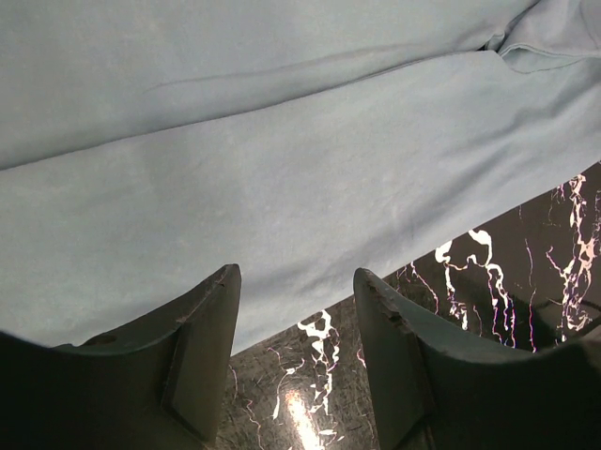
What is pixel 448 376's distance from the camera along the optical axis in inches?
2.23

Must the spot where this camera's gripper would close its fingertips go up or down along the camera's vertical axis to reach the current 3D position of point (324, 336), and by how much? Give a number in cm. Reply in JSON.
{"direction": "down", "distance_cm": 6.2}

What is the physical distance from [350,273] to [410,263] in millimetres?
60

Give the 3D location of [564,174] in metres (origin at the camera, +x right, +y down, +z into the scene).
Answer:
(0.254, -0.052, 0.349)

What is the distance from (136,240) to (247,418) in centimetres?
15.2

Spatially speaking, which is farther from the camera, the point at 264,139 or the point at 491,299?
the point at 491,299

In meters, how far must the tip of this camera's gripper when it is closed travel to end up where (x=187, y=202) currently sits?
0.100

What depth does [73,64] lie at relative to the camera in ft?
0.591

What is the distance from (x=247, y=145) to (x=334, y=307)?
0.136 m

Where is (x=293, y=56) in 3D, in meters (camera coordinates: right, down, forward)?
(-0.005, -0.105, 0.223)

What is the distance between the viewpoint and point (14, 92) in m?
0.174

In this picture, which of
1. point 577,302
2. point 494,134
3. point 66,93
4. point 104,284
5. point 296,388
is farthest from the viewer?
point 577,302

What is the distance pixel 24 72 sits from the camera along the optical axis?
173 millimetres

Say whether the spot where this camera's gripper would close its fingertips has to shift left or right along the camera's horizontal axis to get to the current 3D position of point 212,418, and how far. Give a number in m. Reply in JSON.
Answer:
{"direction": "left", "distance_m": 0.025}

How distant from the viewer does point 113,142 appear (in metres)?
0.194

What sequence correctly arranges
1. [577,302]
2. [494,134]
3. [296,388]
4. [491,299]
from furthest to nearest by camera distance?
[577,302]
[491,299]
[494,134]
[296,388]

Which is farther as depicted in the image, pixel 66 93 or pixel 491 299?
pixel 491 299

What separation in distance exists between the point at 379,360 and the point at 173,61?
7.22 inches

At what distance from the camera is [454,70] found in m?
0.273

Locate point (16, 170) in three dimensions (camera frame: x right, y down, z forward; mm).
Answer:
(-142, -29, 179)

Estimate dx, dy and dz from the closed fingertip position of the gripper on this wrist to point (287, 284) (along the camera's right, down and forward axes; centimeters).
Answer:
(-0.8, 1.9, 10.3)

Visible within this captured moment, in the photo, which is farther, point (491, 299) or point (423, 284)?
point (491, 299)

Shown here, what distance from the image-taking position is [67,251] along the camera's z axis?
19.6 cm

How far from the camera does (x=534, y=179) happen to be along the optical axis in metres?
0.334

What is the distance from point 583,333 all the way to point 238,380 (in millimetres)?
410

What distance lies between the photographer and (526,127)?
31.5 centimetres

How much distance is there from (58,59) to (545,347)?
49.3cm
